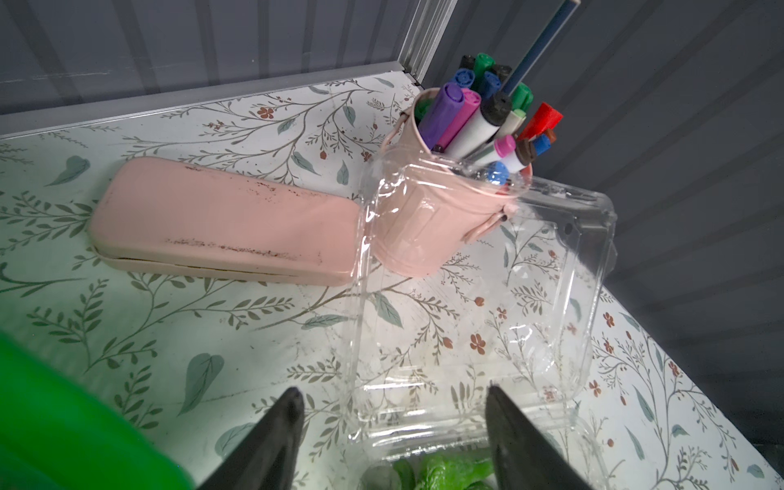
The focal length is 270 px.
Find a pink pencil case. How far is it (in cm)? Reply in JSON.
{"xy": [181, 218], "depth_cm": 17.4}
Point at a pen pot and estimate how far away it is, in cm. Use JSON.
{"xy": [437, 210], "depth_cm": 18.0}
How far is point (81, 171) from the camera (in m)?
0.194
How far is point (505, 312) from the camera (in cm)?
27.5
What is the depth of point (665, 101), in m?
0.297
